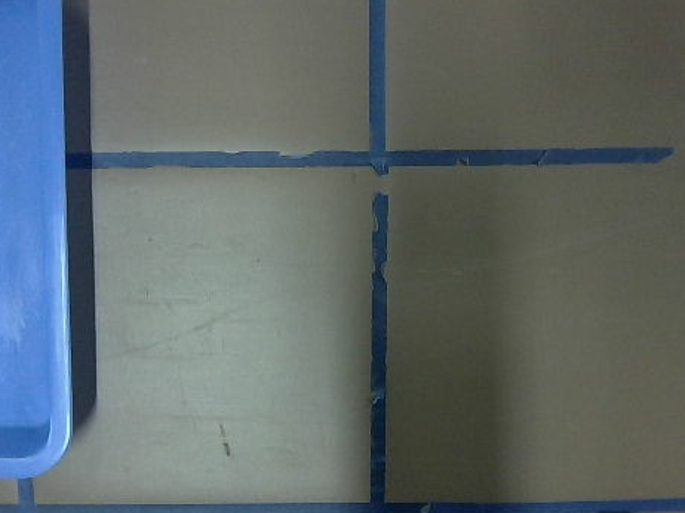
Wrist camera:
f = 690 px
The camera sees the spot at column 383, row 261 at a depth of 44.6 cm.
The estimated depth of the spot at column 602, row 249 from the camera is 44.9 cm.
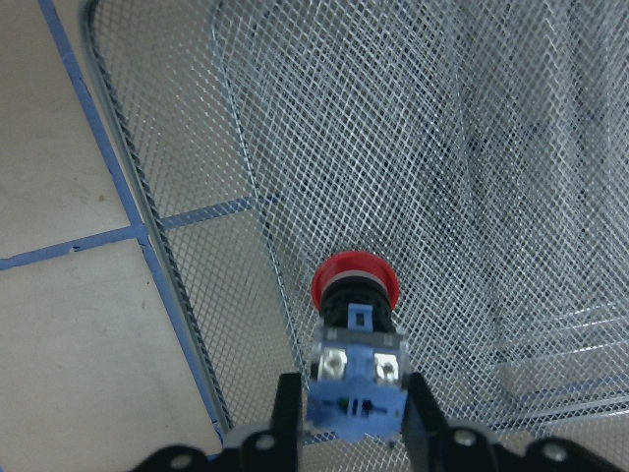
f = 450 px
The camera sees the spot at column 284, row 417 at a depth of 12.6 cm.
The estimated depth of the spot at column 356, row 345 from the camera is 13.9 cm.
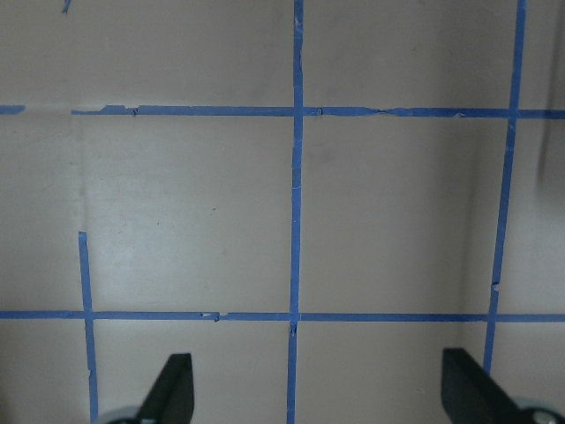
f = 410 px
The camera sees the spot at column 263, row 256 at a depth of 47.9 cm.
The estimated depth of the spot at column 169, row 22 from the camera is 43.5 cm.
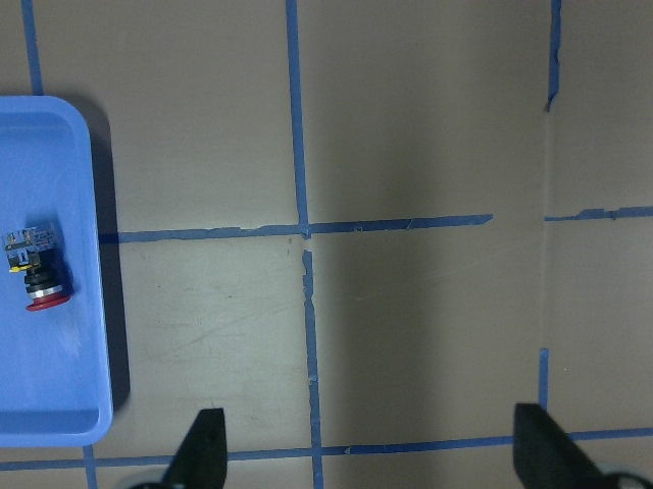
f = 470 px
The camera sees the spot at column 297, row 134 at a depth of 45.0 cm.
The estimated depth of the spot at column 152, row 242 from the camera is 46.4 cm.
